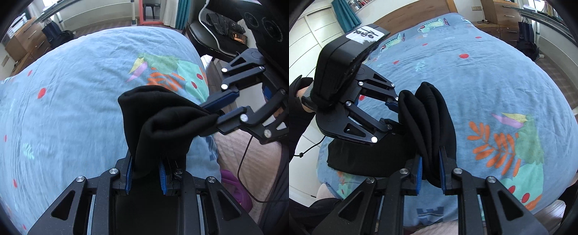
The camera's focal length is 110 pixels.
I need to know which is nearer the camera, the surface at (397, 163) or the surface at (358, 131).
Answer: The surface at (358, 131) sits closer.
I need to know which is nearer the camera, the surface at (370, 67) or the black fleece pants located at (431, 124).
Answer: The black fleece pants located at (431, 124) sits closer.
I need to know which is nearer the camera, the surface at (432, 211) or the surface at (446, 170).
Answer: The surface at (446, 170) sits closer.
